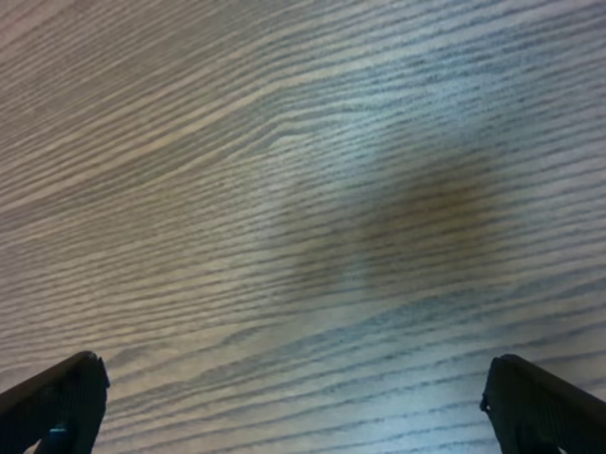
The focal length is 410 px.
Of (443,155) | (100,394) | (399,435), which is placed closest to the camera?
(100,394)

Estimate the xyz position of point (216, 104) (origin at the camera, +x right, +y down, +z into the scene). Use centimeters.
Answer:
(-4.0, -5.7, 18.8)

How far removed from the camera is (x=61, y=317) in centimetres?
23.6

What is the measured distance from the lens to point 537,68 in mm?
149

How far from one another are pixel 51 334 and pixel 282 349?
0.482 feet

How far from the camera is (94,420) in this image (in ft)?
0.29

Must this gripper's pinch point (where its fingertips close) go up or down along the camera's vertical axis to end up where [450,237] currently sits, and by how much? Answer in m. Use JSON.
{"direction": "up", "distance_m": 0.030}

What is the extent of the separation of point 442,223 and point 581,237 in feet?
0.16

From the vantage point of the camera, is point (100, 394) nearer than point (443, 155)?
Yes

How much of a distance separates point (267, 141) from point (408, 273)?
0.277ft

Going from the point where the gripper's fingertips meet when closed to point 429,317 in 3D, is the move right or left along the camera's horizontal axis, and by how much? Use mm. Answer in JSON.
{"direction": "right", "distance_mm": 56}

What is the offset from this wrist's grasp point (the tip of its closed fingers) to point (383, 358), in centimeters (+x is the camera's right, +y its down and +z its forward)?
(3.8, 2.4, 8.8)

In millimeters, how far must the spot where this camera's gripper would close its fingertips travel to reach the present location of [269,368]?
112

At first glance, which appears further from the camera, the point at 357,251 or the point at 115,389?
the point at 115,389

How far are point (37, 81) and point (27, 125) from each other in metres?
0.03

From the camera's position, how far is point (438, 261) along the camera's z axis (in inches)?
6.69

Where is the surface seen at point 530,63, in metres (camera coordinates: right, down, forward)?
(0.083, -0.060, 0.150)

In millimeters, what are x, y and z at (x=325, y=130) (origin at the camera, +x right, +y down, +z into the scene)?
(9, -41, 175)

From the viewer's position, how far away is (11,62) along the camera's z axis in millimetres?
218

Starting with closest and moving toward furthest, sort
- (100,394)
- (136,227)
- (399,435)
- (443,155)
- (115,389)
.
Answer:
(100,394) → (443,155) → (399,435) → (136,227) → (115,389)

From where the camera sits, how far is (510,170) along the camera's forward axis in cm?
15.7

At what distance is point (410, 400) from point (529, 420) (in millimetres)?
110

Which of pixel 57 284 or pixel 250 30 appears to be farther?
pixel 57 284

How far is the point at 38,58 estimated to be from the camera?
0.21 meters

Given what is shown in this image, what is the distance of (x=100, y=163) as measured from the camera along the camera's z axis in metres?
0.21

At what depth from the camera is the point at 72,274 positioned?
22.8 cm

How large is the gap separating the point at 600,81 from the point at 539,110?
0.067ft
